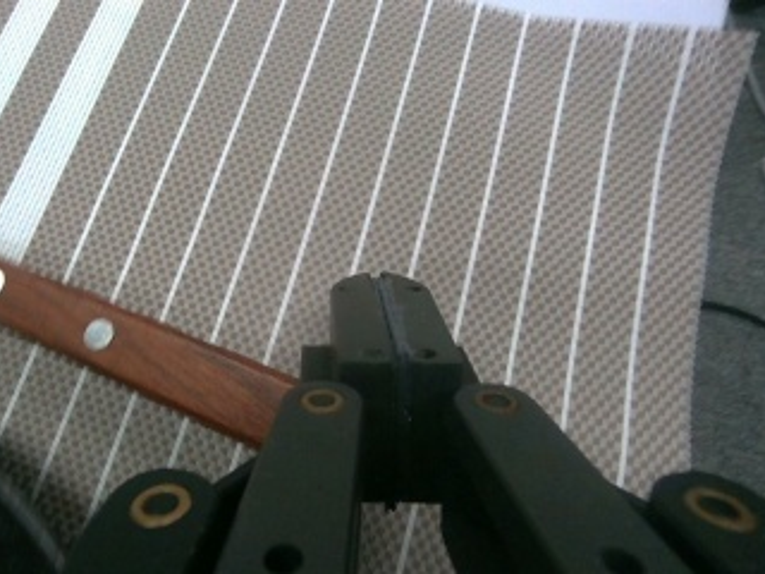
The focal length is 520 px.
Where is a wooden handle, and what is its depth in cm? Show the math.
Location: (202, 379)
Edge pixels: (103, 375), (130, 313)
Span in pixels = √((130 − 103)² + (375 − 313)²) = 68 px
Real span ≈ 1.3 cm
Distance from the camera = focal length × real span ÷ span in pixels = 520 × 1.3 ÷ 68 = 9.9 cm
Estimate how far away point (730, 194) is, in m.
0.870
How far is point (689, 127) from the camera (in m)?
0.126
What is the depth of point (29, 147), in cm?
12.9
